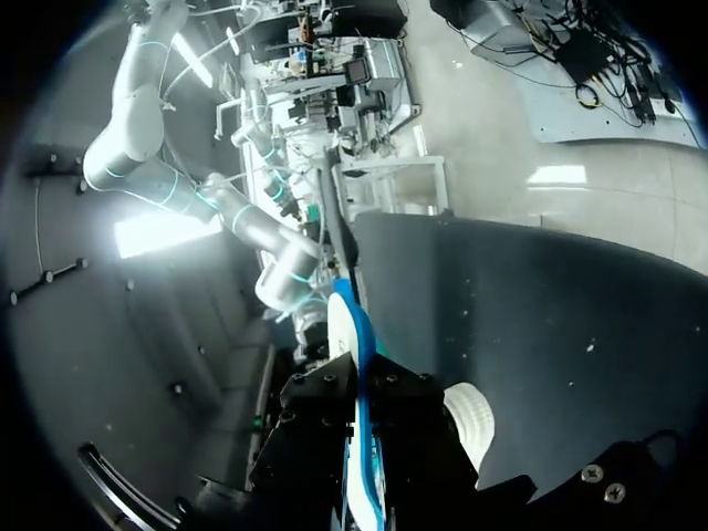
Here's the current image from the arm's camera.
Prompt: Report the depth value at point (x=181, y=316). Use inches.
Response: 99

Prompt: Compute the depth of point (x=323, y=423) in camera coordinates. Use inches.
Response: 3

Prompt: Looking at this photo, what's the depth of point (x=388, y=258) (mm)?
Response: 420

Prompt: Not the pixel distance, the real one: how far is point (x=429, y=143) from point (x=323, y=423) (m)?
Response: 1.71

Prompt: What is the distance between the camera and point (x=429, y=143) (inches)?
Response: 55

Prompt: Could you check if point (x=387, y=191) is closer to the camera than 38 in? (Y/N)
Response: N.

